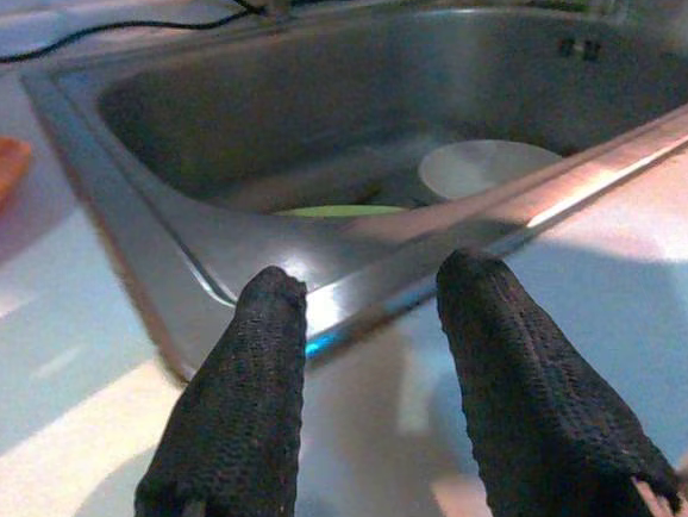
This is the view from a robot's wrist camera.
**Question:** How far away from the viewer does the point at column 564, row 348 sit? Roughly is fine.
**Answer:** Roughly 0.07 metres

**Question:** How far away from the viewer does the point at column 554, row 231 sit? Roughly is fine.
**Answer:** Roughly 0.18 metres

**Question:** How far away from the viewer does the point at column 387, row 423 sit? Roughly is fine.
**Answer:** Roughly 0.12 metres

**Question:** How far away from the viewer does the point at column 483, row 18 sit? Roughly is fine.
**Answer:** Roughly 0.56 metres

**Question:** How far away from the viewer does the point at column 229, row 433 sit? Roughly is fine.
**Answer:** Roughly 0.06 metres

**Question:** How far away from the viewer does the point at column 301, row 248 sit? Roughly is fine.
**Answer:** Roughly 0.17 metres

